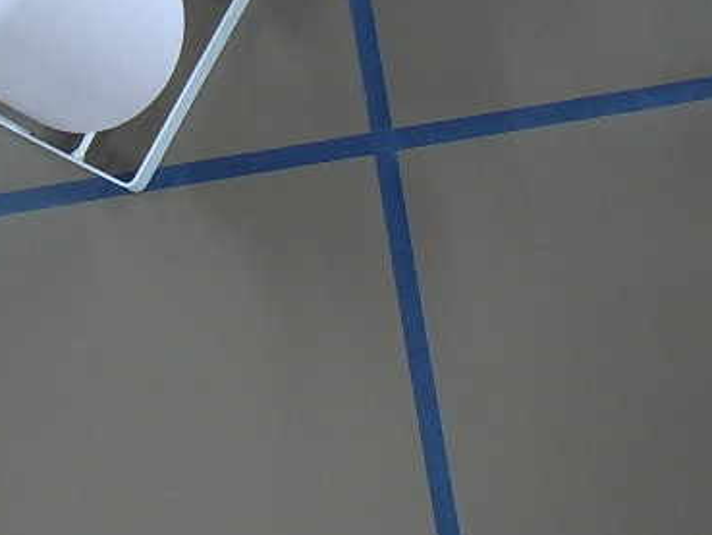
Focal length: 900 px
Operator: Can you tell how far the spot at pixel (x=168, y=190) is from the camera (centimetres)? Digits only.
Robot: 41.0
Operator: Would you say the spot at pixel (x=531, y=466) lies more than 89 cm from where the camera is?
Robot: no
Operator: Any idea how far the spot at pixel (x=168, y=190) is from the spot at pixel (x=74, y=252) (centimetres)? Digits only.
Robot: 5.0
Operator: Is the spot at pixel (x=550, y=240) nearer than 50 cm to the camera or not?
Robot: yes
